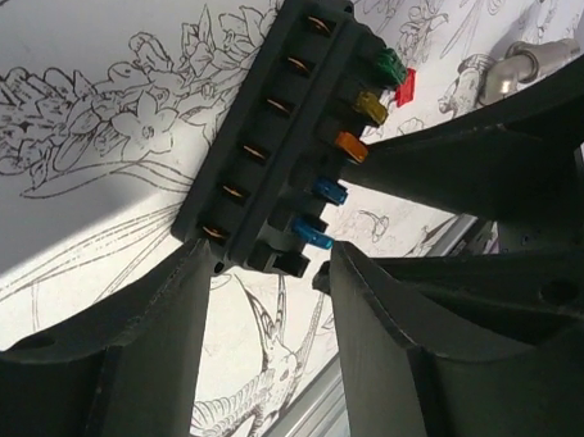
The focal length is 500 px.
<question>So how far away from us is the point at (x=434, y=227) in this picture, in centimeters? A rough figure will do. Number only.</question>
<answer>43</answer>
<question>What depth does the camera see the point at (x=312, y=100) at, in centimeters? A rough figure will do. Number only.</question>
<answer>16</answer>
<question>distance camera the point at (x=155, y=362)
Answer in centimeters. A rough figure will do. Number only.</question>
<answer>9</answer>
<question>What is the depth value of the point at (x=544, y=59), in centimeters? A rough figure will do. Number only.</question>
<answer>36</answer>
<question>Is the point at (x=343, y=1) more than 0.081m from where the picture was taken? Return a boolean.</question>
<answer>true</answer>
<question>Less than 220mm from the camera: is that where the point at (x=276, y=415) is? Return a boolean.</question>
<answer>false</answer>
